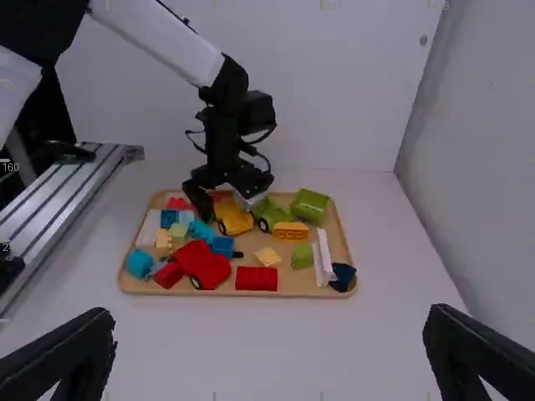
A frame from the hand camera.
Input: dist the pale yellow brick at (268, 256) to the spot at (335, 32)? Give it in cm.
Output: 46.0 cm
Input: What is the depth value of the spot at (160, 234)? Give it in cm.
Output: 55.8 cm
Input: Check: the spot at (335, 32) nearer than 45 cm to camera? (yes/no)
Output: no
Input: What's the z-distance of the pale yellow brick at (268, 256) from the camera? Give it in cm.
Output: 54.6 cm
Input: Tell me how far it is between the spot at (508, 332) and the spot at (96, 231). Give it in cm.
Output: 68.1 cm
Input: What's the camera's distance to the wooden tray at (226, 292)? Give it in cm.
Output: 49.6 cm
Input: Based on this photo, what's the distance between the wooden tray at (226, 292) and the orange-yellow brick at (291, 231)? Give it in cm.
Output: 16.3 cm
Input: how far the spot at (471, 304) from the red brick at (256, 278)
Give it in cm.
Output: 35.8 cm
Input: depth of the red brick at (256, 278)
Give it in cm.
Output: 50.4 cm
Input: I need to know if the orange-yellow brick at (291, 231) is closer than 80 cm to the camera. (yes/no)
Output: yes
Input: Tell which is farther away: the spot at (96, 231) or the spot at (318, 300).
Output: the spot at (96, 231)
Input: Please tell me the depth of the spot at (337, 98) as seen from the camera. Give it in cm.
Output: 72.6 cm
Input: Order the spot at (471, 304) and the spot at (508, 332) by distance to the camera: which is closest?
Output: the spot at (508, 332)
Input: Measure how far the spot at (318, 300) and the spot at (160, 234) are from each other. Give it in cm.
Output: 28.3 cm
